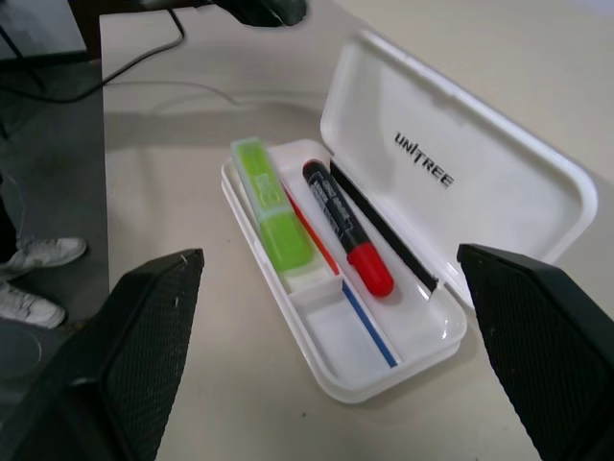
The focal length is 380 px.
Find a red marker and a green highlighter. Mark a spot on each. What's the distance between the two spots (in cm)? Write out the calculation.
Red marker: pixel (363, 256), depth ≈ 23.3 cm
Green highlighter: pixel (289, 249), depth ≈ 24.1 cm
Gap in the image plane ≈ 4.6 cm
Depth gap = 24.1 - 23.3 = 0.8 cm
Straight-line distance = √(gap in the image plane² + depth gap²) = √(4.6² + 0.8²) = 4.7 cm
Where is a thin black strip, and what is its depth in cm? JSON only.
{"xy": [395, 242], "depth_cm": 25.3}
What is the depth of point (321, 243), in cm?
24.7
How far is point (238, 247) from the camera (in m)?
0.271
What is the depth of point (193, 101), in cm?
41.1
